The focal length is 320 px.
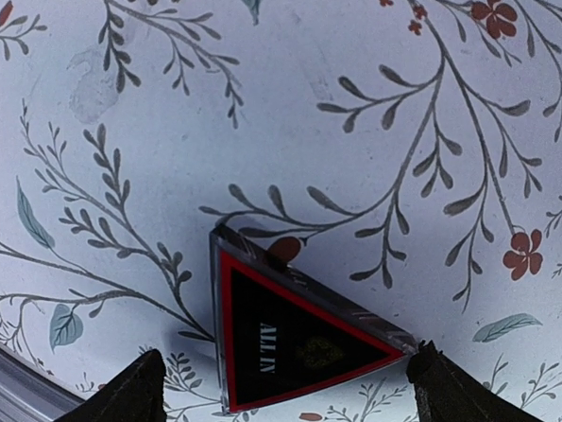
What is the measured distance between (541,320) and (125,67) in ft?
0.53

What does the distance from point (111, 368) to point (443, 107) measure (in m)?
0.14

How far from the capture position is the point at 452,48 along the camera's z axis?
2.71 inches

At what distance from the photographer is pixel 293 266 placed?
0.09 m

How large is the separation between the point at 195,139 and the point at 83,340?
0.09m

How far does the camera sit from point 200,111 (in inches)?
3.09

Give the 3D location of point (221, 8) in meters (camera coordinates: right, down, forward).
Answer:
(-0.015, -0.052, 0.071)

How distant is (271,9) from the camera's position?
0.230 feet

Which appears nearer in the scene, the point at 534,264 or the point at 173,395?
the point at 534,264

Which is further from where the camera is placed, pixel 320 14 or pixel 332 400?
pixel 332 400

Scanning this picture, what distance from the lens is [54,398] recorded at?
12.2 cm

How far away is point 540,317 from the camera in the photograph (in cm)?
8.8

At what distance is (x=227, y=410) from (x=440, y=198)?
3.77 inches

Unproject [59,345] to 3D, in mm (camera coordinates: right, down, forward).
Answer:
(-94, 57, 106)

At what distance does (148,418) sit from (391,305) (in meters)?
0.08

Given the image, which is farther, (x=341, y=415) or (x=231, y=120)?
(x=341, y=415)

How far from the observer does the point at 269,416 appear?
10.6 cm

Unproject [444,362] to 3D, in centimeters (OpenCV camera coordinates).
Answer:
(4.5, 4.3, 7.5)

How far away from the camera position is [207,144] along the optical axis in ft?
0.26

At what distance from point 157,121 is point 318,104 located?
4.3 centimetres

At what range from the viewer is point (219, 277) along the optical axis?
0.263ft
